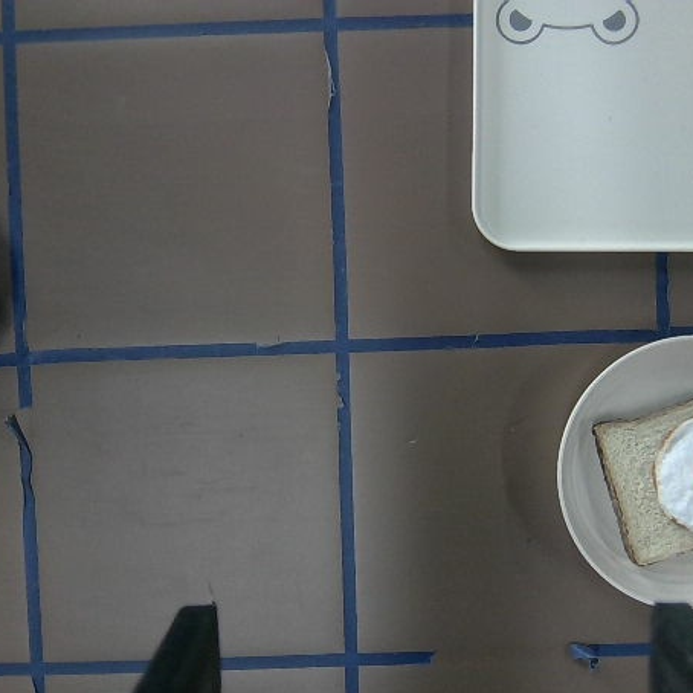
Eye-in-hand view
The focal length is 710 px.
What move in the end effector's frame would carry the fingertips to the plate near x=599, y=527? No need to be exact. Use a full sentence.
It's 6 in to the right, 4 in down and 14 in forward.
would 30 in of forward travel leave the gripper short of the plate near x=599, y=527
Nope.
